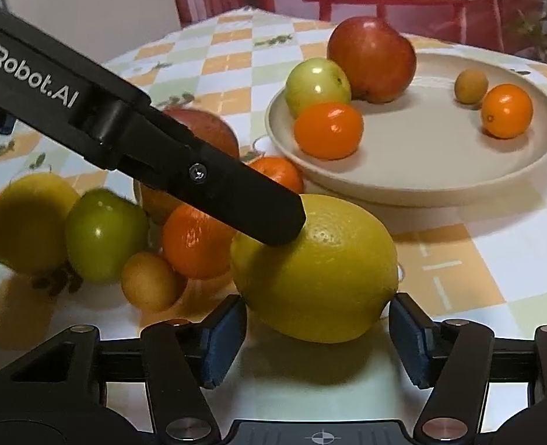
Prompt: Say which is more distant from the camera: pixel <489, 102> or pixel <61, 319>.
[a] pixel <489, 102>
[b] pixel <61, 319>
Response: a

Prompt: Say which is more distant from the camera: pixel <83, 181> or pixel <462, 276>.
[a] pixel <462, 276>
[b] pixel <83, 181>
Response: b

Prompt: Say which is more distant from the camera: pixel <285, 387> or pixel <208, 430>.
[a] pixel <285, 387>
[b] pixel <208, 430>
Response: a

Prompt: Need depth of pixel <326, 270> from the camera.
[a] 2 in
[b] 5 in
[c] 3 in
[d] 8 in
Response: b

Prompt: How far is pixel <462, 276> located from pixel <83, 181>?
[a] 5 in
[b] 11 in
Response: b

